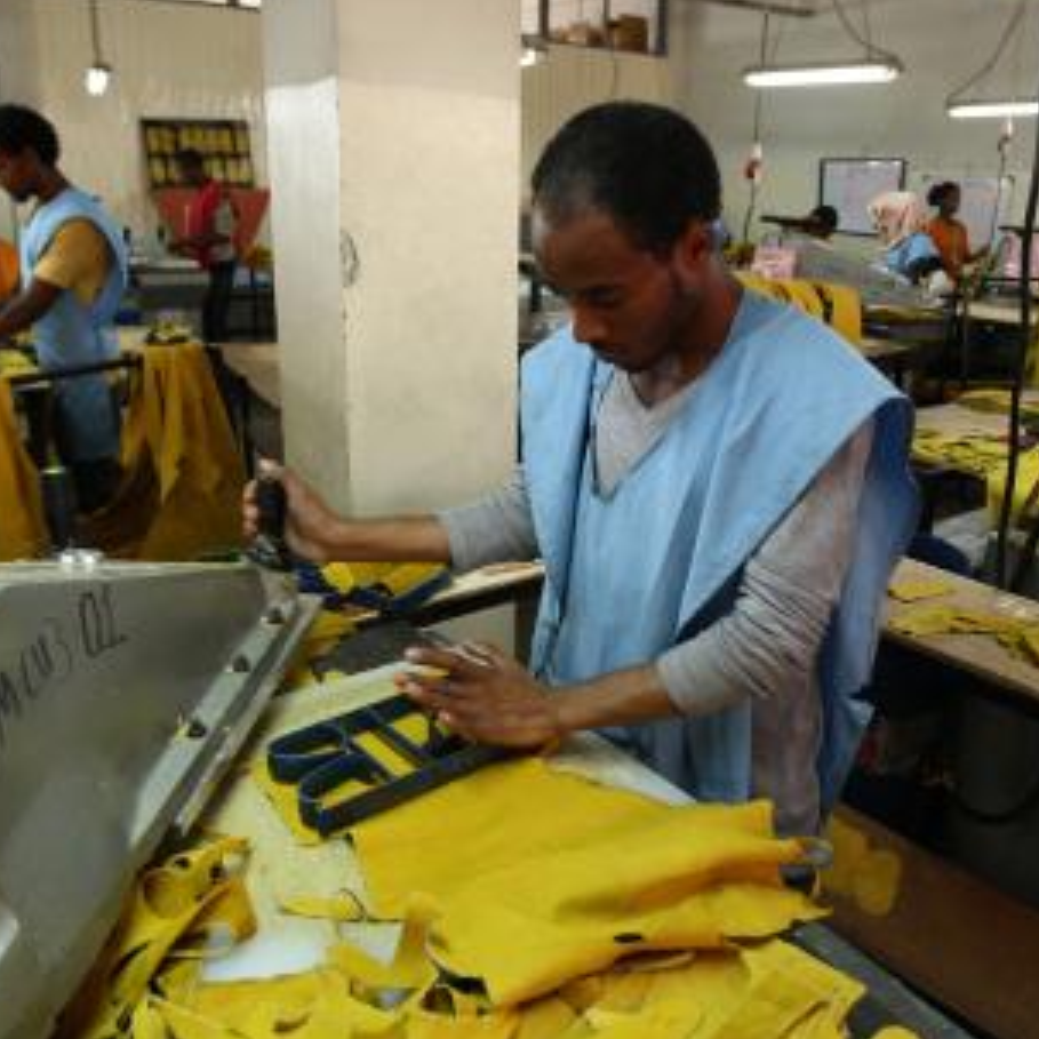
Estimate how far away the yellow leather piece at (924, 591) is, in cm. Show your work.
Opposite edges: (888, 593), (953, 589)
Physical span ~ 13.9 cm
Apparent span = sqrt((953 - 888)**2 + (593 - 589)**2) = 65 px
Focal length ~ 1020 px
Distance = focal length * physical span / apparent span = 1020 * 13.9 / 65 = 218.1 cm
